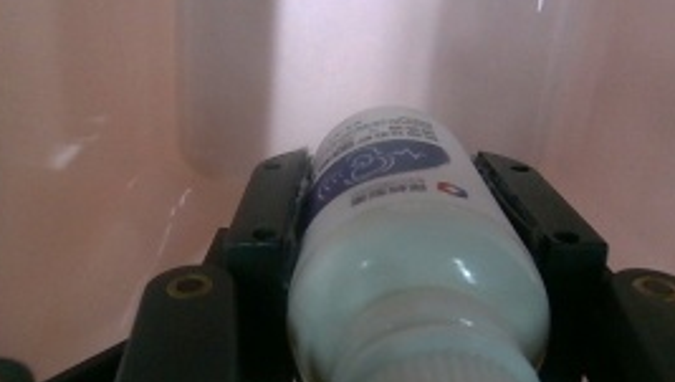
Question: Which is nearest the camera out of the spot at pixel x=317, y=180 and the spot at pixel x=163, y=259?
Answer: The spot at pixel x=317, y=180.

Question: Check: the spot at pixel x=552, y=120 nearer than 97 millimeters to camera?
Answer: No.

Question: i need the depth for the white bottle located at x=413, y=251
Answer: 70 millimeters.

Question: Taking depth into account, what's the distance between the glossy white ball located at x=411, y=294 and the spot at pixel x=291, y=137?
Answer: Not in view.

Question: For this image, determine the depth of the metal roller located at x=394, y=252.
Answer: No metal roller visible.

